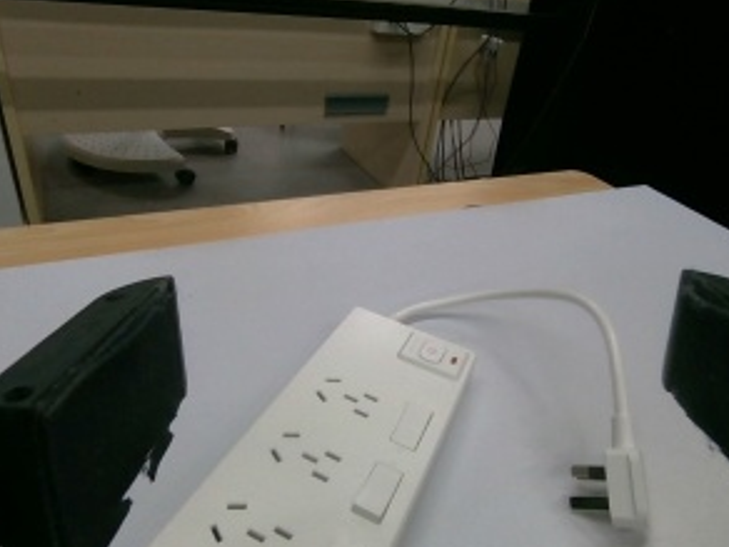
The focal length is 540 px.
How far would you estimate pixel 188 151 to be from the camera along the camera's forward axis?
81.40 inches

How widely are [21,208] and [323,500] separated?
138.7 centimetres

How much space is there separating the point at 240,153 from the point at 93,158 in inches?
21.92

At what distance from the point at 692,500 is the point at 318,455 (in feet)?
0.681

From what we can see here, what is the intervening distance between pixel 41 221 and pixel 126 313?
1577mm

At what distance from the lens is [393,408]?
0.289 metres

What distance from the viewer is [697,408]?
8.6cm

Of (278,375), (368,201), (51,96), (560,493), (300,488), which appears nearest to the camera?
(300,488)

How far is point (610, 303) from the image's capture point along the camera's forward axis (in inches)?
17.65

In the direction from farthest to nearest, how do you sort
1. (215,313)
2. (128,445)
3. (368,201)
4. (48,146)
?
1. (48,146)
2. (368,201)
3. (215,313)
4. (128,445)

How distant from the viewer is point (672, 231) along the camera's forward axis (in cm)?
59.0

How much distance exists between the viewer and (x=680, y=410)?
35.2 centimetres

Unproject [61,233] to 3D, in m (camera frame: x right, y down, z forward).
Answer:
(-0.256, -0.034, 0.457)

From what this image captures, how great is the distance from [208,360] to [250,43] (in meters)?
1.237

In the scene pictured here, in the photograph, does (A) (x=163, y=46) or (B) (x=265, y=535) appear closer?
(B) (x=265, y=535)

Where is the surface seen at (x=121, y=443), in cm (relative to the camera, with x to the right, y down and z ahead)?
(-3.3, 2.3, 7.3)

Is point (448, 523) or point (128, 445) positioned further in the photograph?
point (448, 523)

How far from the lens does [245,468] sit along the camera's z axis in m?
0.247

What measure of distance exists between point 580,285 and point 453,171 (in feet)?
5.000

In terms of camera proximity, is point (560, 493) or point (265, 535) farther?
point (560, 493)

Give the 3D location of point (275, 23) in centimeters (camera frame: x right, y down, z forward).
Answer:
(-22.5, -63.5, 136.4)

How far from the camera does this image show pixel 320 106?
5.161 ft

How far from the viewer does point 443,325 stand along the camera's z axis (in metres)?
0.395
